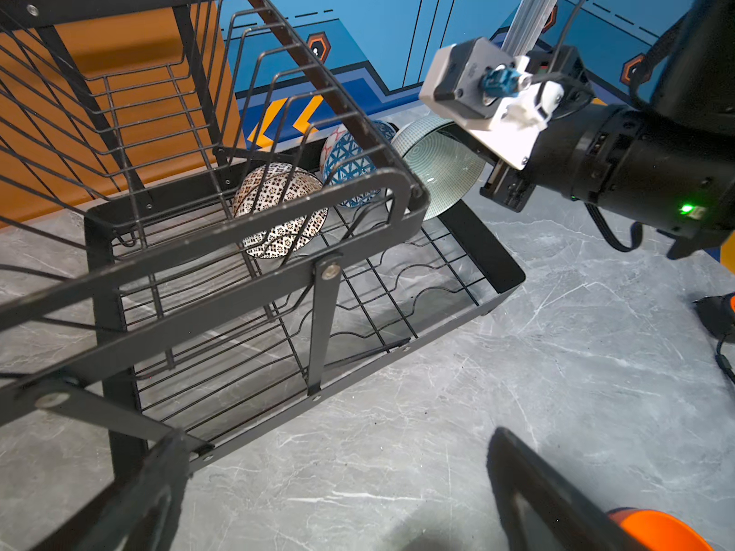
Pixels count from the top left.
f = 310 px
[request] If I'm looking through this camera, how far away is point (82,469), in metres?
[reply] 0.262 m
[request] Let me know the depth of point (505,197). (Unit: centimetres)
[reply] 25.6 cm
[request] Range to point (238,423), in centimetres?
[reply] 29.9 cm
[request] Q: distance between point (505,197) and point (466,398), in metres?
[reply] 0.206 m
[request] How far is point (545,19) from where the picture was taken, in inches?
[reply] 24.3 in
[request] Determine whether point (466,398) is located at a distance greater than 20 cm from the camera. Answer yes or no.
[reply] Yes
